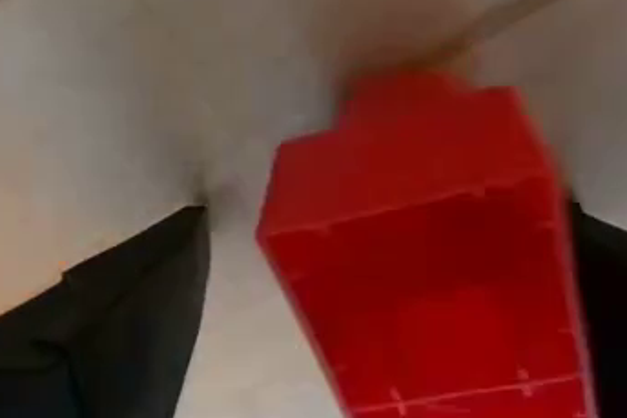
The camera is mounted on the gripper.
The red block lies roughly 1.6 inches from the fingertips.
